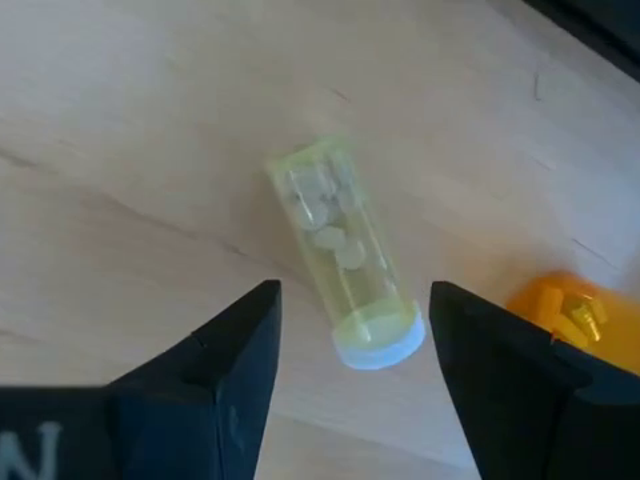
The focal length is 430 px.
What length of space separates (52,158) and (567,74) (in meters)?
0.145

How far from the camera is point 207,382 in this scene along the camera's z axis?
64mm

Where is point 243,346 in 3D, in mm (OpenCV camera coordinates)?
(-14, 19, 78)

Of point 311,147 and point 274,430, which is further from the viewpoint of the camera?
point 274,430

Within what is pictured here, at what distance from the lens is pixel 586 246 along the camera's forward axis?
147 millimetres

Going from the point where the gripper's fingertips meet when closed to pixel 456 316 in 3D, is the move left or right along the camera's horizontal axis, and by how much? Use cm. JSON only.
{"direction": "right", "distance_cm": 2.1}

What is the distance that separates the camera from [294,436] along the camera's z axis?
0.140 meters

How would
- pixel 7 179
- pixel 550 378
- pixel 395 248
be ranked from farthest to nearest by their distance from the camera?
pixel 395 248 → pixel 7 179 → pixel 550 378

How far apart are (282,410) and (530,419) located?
0.085 metres

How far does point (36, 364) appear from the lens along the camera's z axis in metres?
0.115

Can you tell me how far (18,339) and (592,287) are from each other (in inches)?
6.93

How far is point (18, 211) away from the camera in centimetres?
10.5

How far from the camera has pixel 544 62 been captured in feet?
0.418

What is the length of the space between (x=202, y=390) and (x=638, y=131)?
0.505 feet

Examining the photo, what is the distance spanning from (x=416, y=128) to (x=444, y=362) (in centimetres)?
6.4

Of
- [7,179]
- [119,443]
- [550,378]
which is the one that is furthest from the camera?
[7,179]

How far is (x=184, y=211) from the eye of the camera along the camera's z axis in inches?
4.47

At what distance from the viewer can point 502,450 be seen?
7.6 centimetres

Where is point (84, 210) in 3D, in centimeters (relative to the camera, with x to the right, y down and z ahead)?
(-6.0, -0.8, 10.8)

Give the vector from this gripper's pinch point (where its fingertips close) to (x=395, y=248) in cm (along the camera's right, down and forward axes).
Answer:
(1.4, -1.5, 2.2)

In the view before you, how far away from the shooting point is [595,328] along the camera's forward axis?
14.5 cm

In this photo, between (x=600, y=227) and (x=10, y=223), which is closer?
(x=10, y=223)

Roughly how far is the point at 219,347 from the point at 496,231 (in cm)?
10.0

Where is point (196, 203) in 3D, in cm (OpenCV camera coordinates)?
(-3.3, -1.0, 11.4)

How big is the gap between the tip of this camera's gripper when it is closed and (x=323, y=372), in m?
0.037

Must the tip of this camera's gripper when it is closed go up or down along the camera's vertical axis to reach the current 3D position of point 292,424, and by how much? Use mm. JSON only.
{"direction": "down", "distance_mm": 41}

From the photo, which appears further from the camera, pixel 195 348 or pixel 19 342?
pixel 19 342
